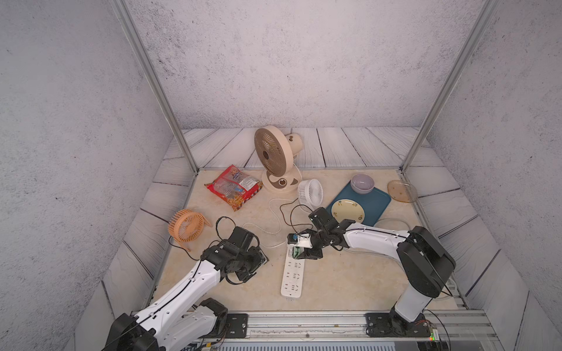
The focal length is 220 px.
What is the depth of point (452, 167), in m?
0.921
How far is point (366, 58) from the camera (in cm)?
84.6
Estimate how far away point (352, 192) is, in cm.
109.8
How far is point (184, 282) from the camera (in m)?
0.496
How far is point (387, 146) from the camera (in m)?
1.169
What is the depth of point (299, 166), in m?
1.266
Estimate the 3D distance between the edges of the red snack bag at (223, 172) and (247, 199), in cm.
21.8
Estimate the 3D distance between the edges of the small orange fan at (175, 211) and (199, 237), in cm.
15.3
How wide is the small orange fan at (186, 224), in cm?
13.0
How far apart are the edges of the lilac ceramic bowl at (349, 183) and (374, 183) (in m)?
0.121
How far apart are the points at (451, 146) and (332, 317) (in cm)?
82.8
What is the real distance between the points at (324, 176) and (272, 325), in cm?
73.4
